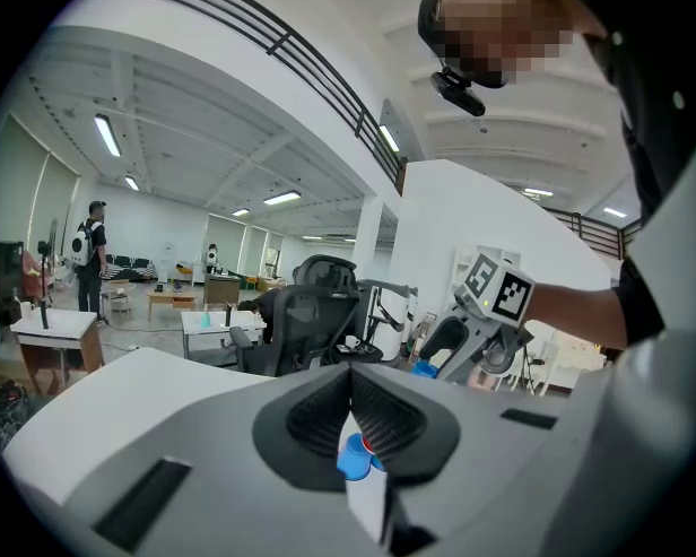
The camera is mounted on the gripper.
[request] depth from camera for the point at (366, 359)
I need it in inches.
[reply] About 51.9 in.
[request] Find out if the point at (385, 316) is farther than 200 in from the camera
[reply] No.
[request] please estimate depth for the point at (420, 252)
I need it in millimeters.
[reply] About 2771 mm.
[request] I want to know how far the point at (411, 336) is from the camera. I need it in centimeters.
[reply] About 237.8 cm.
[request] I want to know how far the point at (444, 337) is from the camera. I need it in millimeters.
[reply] About 269 mm.
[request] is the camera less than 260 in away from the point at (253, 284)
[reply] Yes.
